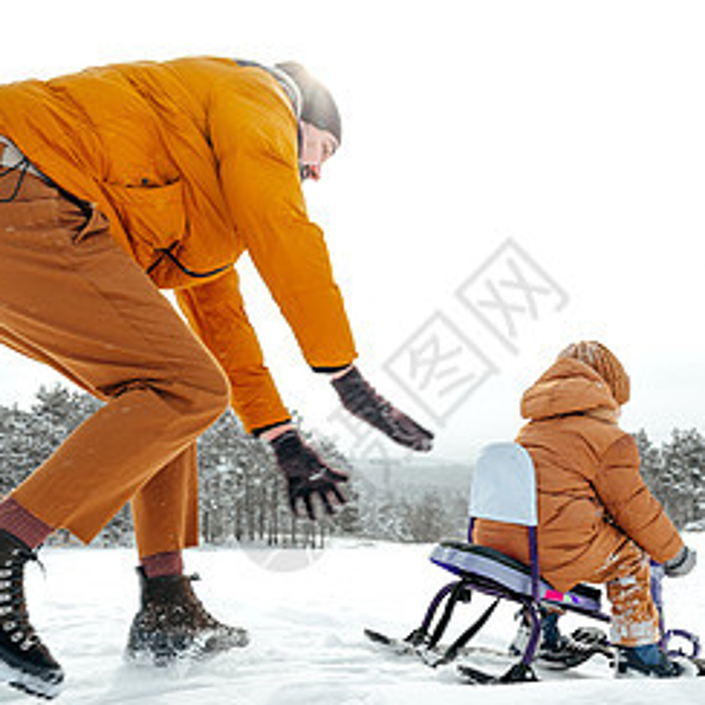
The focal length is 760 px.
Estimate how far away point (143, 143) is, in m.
1.317
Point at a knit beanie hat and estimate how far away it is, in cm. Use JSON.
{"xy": [313, 99], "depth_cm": 159.2}
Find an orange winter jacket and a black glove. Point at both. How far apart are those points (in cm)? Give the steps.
Orange winter jacket: pixel (192, 197), depth ~ 138.4 cm
Black glove: pixel (379, 411), depth ~ 137.4 cm
Gap across the image ~ 52.1 cm
Depth gap = 138.4 - 137.4 = 1.0 cm
Distance = sqrt(gap across the image**2 + depth gap**2) = sqrt(52.1**2 + 1.0**2) = 52.1 cm
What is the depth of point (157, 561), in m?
1.692
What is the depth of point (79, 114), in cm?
129.5
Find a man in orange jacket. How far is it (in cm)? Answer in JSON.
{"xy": [102, 319], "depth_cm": 126.3}
